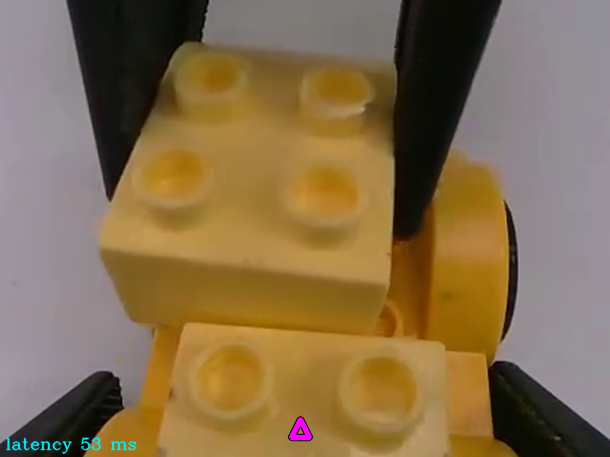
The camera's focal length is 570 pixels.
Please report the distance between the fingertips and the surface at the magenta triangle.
approx 3.5 cm
